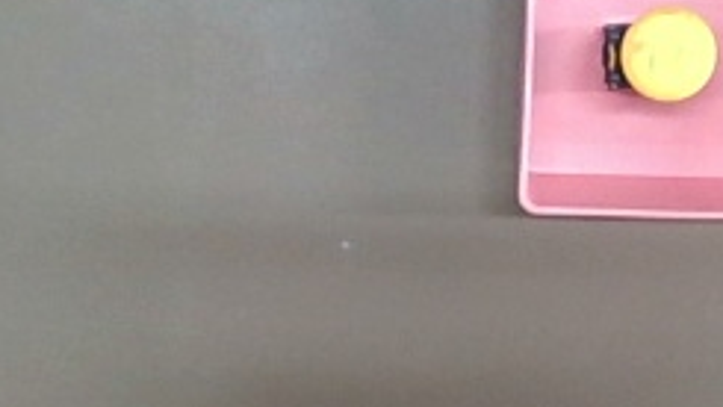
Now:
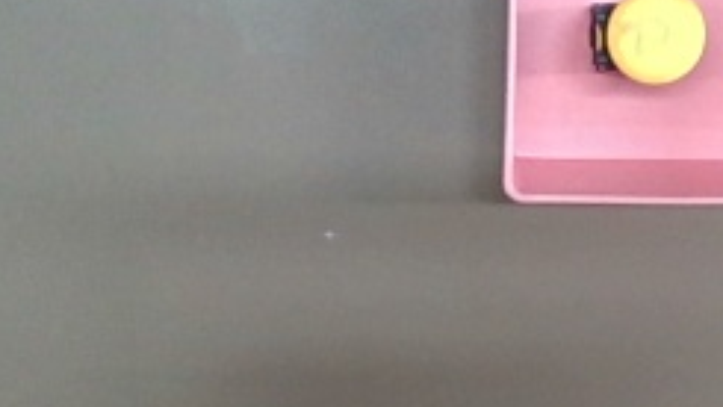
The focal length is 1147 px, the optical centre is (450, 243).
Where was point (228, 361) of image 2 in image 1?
[245, 368]
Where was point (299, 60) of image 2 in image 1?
[320, 74]
